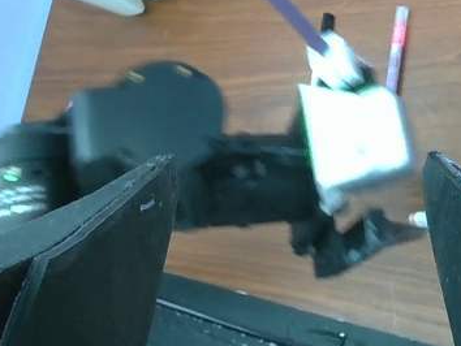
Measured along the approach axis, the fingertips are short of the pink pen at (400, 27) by 11.6 in.
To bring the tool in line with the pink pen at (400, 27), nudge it right.
